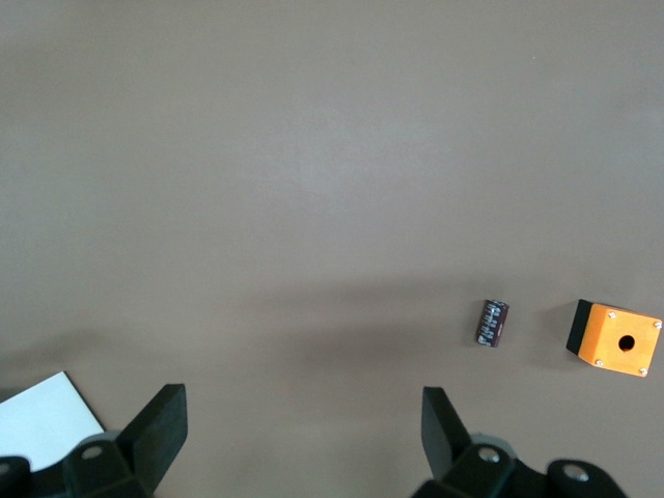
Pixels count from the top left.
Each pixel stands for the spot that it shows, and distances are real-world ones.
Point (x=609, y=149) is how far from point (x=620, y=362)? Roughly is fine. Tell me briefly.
Roughly 286 mm in a straight line.
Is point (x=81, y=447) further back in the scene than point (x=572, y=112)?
no
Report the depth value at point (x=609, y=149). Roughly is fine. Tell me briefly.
Maybe 548 mm.
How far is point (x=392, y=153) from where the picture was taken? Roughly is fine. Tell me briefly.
Approximately 557 mm.
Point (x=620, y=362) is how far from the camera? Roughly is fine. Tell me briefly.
516 mm or so.
